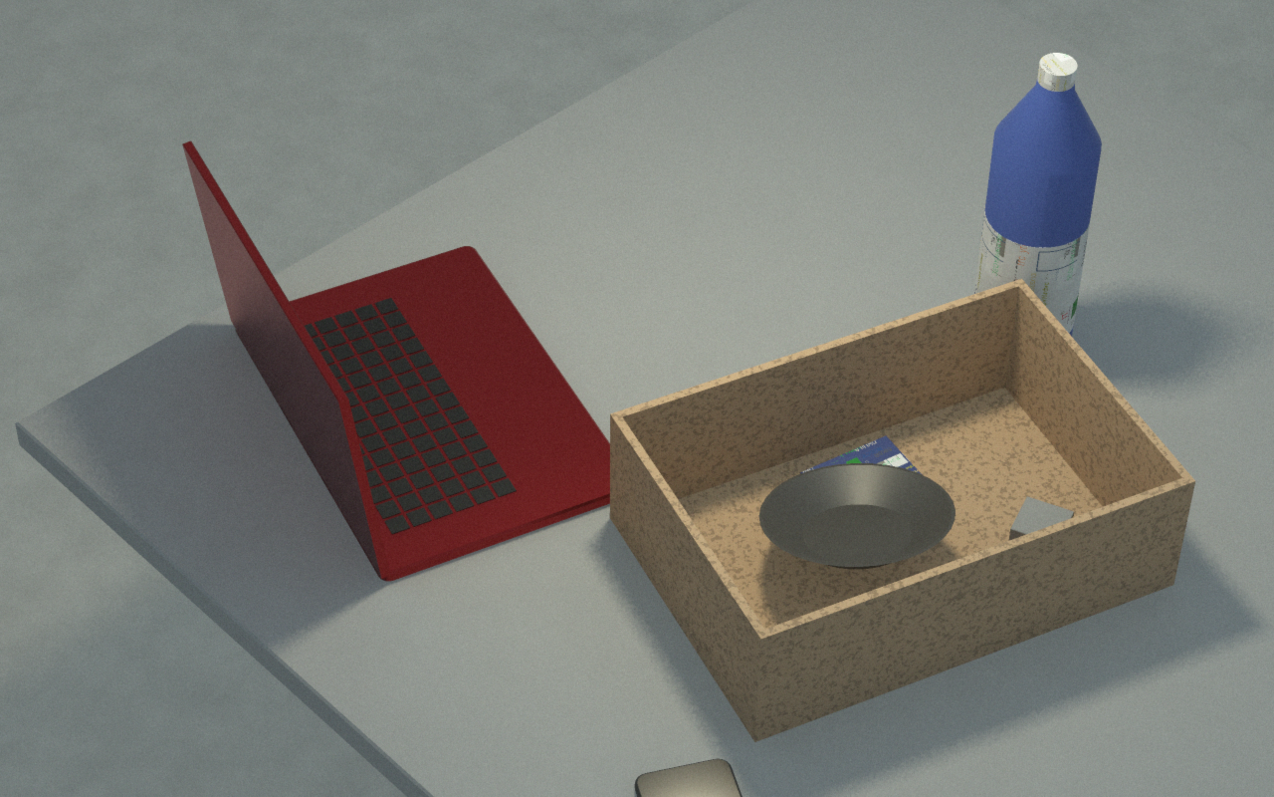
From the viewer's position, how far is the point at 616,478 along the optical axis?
228.9cm

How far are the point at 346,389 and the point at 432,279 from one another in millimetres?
156

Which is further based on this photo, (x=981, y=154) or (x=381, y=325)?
(x=981, y=154)

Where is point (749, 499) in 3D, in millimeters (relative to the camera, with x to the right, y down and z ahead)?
(93, 84, 2350)

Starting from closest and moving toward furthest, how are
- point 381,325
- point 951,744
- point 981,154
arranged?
point 951,744 < point 381,325 < point 981,154

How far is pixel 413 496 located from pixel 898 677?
1.413 ft

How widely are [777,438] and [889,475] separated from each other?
0.10m

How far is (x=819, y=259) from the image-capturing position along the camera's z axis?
2.57 metres

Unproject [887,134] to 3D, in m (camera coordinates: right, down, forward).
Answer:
(0.238, -0.250, 2.699)

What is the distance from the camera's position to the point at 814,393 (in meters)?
2.34

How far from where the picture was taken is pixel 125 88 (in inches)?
150.58

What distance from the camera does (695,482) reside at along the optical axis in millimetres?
2345

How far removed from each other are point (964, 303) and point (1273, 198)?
441 millimetres

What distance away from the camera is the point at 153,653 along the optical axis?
3.11m

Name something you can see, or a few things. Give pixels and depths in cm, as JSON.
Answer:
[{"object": "plate", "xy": [857, 515], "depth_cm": 228.6}, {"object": "bottle", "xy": [1041, 192], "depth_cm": 230.8}]

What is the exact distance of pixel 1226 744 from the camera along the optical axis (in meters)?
2.17

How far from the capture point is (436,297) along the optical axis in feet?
8.24

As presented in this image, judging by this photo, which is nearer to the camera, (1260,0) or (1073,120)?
(1073,120)
